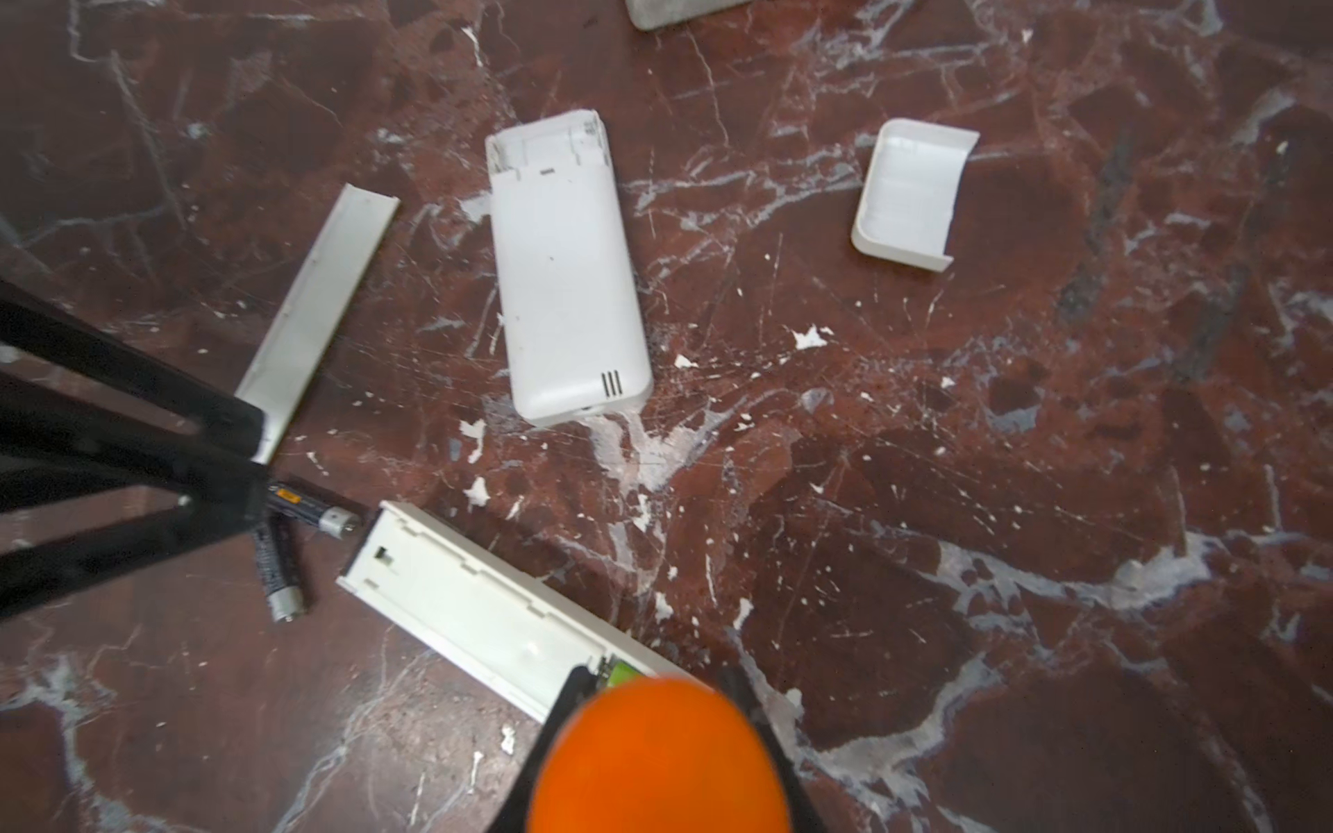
<question>Which side edge of the frame is the short curved cover at (913,194) farthest from: right or left? Format: JSON</question>
<answer>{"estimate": "left"}</answer>
<question>Which half of the photo could be discarded by mistake without losing the long white strip, right or left? Format: JSON</question>
<answer>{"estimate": "right"}</answer>
